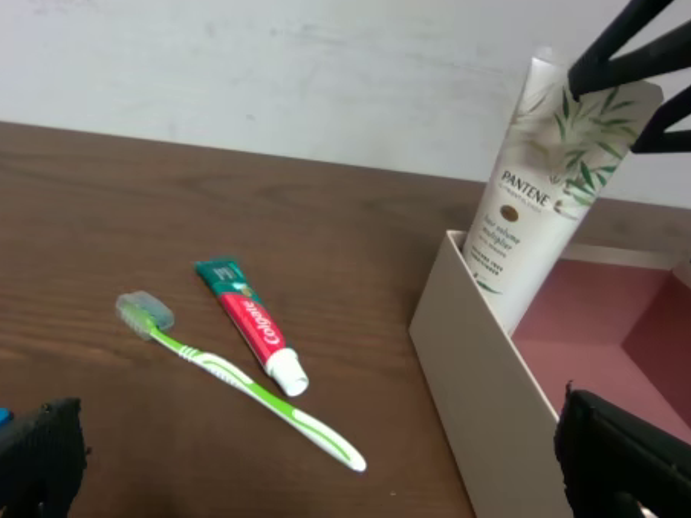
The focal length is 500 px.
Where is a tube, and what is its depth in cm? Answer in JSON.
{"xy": [570, 136], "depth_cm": 24.2}
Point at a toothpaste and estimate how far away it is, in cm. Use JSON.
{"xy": [220, 272], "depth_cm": 37.6}
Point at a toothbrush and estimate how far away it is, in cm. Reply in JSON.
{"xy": [145, 314], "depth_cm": 32.5}
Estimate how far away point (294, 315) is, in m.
0.370
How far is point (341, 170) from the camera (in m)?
0.611
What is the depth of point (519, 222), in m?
0.265
